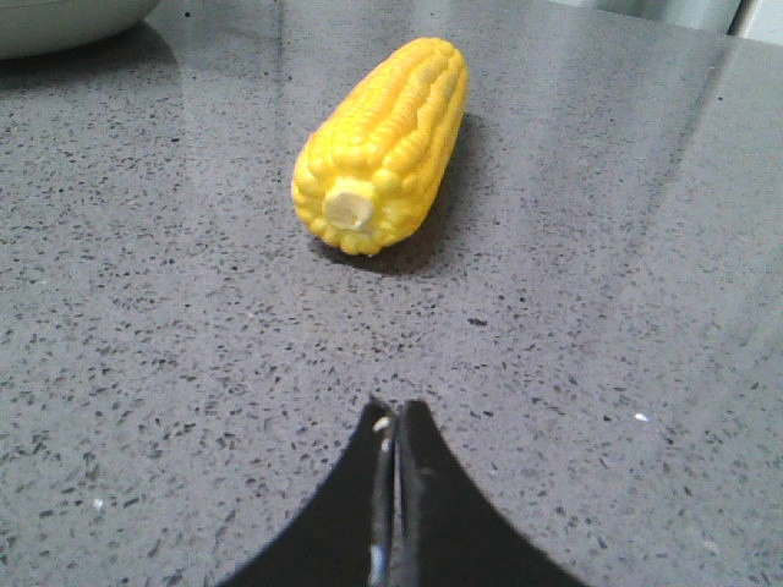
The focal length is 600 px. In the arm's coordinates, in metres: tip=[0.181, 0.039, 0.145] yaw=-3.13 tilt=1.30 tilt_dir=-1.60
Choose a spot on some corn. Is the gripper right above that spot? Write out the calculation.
Corn: pixel (385, 140)
Where the gripper would land: (382, 541)
Gap right in the image: about -0.004 m
Gap up in the image: about 0.108 m
Image right, in the arm's axes = (cos(yaw), sin(yaw)) = (cos(-3.13), sin(-3.13)) = (-1.000, -0.012)
Image up, in the arm's axes = (-sin(yaw), cos(yaw)) = (0.012, -1.000)
Move = gap right * image right + gap up * image up = -0.004 * (-1.000, -0.012) + 0.108 * (0.012, -1.000) = (0.005, -0.108) m
Goal = tip + move = (0.181, 0.039) + (0.005, -0.108) = (0.186, -0.069) m
Distance to move = sqrt(0.005^2 + (-0.108)^2) = 0.108 m
Lined up (within 0.02 m)? 0.108 >= 0.02, so no
